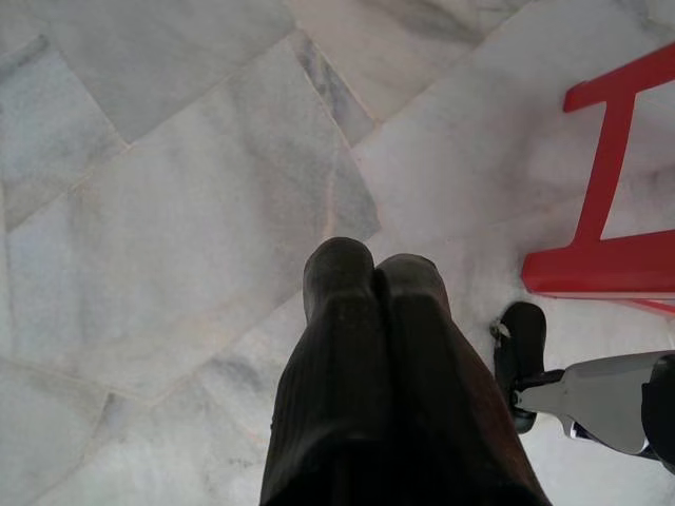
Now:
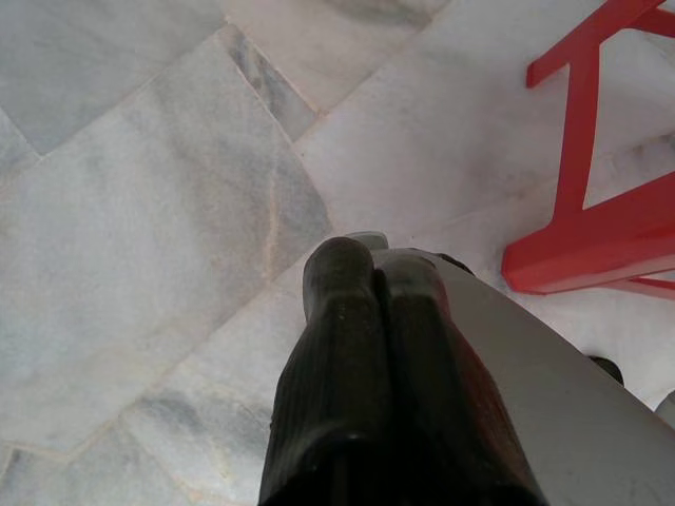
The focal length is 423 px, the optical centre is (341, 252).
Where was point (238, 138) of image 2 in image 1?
[303, 140]
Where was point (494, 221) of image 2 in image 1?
[520, 231]
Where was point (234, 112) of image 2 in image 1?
[300, 115]
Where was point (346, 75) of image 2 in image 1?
[402, 88]
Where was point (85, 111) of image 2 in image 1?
[167, 104]
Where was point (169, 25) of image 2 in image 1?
[244, 28]
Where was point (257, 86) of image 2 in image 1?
[322, 92]
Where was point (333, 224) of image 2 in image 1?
[382, 224]
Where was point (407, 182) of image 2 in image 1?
[449, 191]
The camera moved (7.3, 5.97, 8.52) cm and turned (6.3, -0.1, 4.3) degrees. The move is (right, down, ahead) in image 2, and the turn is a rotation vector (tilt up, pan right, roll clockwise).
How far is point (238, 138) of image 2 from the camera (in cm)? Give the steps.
Match in image 1: (303, 140)
Lens distortion: small
Corrected for the turn = (303, 140) rotated by (-6.3, 0.1, -4.3) degrees = (298, 192)
Disparity in x = 298 - 238 = 60 px
Pixels from centre = 298 - 341 = -43 px
Depth = (focal length · move right - pixels from centre · move ahead) / disparity = (423 · 7.3 - (-43) · 8.52) / 60 = (3087.9 - (-366.36)) / 60 = 3454.26 / 60 = 57.6 cm
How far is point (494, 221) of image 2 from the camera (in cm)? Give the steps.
Match in image 1: (520, 231)
Lens distortion: small
Corrected for the turn = (520, 231) rotated by (-6.3, 0.1, -4.3) degrees = (520, 264)
Disparity in y = 264 - 221 = 43 px
Pixels from centre = 264 - 252 = 12 px
Depth = (focal length · move down - pixels from centre · move ahead) / disparity = (423 · 5.97 - 12 · 8.52) / 43 = (2525.31 - 102.24) / 43 = 2423.07 / 43 = 56.4 cm
